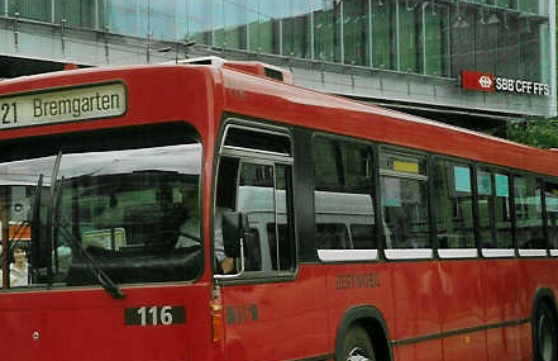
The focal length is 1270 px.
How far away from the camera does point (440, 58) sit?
4233 centimetres

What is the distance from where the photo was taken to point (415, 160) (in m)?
11.9

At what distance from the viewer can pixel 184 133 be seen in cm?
829

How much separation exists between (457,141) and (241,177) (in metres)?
5.07

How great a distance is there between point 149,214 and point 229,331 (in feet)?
3.00

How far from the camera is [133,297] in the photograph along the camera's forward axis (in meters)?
8.17

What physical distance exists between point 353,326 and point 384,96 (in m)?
30.0

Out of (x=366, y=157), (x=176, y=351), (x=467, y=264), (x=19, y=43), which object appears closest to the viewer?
(x=176, y=351)

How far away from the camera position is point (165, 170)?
8238 millimetres

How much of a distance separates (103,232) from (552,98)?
41.8 meters

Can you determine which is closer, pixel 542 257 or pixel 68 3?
pixel 542 257

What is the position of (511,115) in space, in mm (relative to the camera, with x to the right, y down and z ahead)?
(8514, -2370, 46918)

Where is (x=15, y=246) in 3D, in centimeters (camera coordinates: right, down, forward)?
(-179, 45, 857)

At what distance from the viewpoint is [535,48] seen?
155ft

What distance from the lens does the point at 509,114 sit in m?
46.6

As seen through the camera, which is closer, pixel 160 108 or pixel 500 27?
pixel 160 108

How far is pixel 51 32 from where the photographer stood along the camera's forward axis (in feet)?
101

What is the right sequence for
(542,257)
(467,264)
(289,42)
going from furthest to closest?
(289,42)
(542,257)
(467,264)

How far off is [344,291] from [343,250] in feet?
1.11

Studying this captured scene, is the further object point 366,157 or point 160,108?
point 366,157

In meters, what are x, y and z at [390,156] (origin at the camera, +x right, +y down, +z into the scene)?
(0.99, -0.21, 11.33)

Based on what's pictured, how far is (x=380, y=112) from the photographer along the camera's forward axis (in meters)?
11.3

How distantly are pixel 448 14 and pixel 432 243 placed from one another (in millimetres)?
31693
